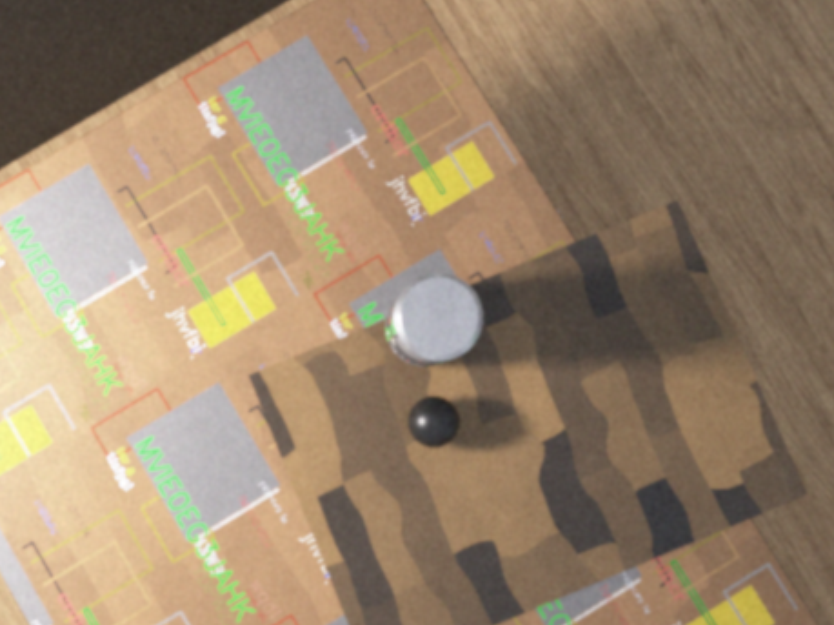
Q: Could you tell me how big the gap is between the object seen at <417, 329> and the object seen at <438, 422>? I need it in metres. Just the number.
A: 0.025
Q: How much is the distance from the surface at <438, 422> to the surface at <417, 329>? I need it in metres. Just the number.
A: 0.108
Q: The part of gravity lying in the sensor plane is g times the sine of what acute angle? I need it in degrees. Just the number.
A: 7
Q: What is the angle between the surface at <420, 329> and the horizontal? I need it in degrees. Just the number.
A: 0
